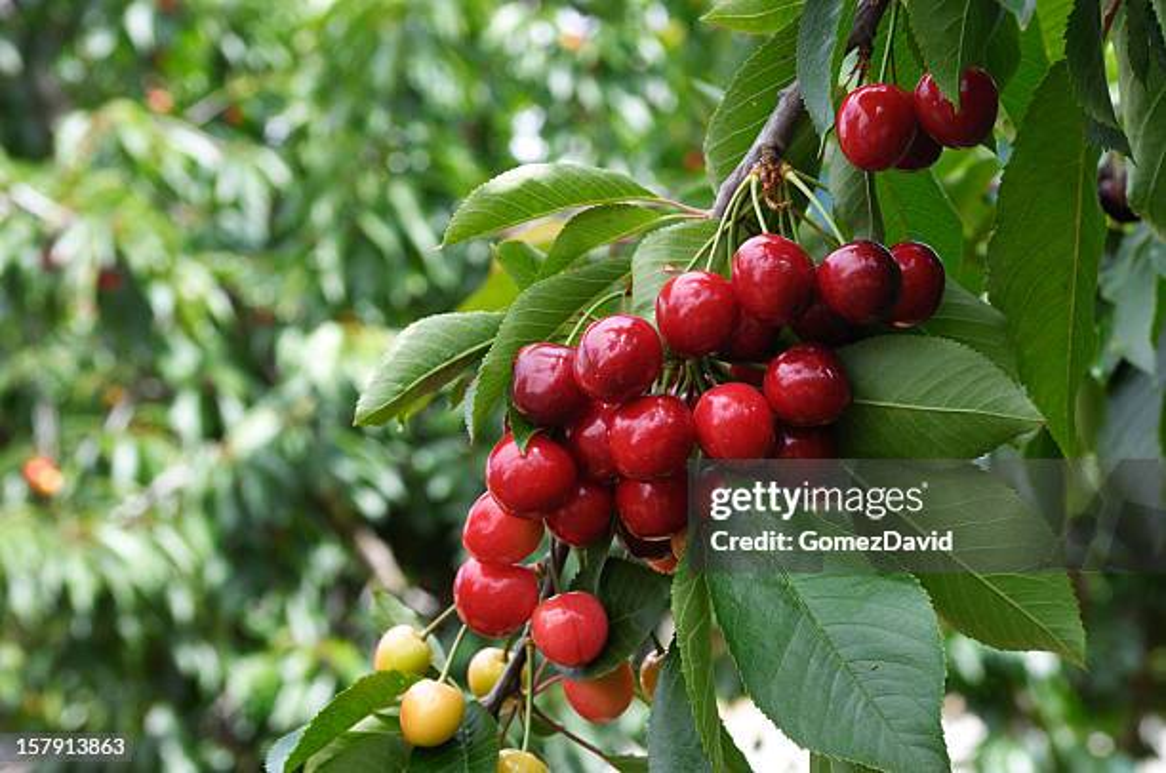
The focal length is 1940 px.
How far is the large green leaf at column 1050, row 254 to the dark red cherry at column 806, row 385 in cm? Looks like 14.0cm.
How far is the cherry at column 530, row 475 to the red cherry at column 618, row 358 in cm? Looks like 4.3cm.
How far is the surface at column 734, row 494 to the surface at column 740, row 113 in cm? Looks like 14.5cm.
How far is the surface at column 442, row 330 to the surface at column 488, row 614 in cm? Looks like 8.4cm.
